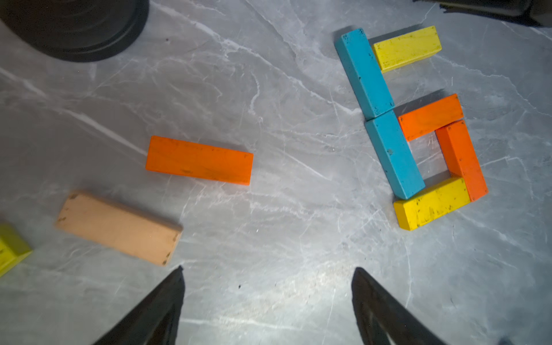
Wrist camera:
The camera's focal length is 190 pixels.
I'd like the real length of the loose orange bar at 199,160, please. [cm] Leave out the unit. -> 8.8
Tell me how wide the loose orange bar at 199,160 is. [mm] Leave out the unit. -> 28
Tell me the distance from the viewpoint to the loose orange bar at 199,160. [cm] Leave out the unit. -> 17.1
